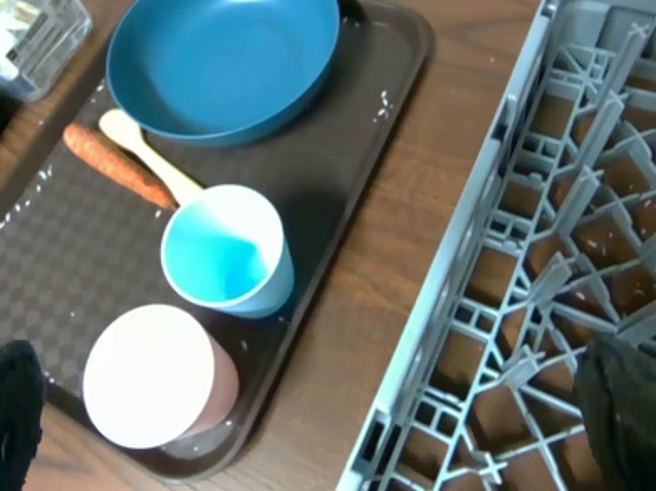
Question: Would pushing the pink cup toward the gripper mean moving it leftward in the camera's view?
Answer: No

Question: Which border of the frame, left or right, lies furthest from the pink cup?
Answer: Right

